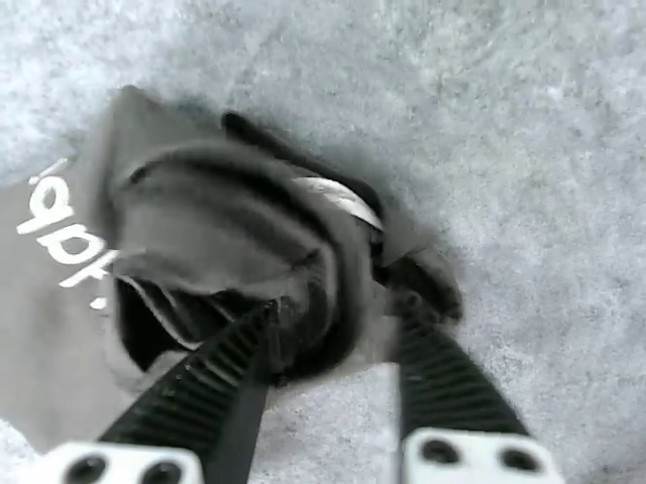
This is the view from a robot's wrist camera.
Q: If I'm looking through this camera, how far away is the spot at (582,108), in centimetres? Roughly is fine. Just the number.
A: 16
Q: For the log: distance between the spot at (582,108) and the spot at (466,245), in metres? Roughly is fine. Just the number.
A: 0.06
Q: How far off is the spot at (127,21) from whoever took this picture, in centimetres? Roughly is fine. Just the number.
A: 14
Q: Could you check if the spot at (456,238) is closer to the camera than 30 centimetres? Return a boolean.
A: True
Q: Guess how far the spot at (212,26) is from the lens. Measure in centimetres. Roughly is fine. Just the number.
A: 14
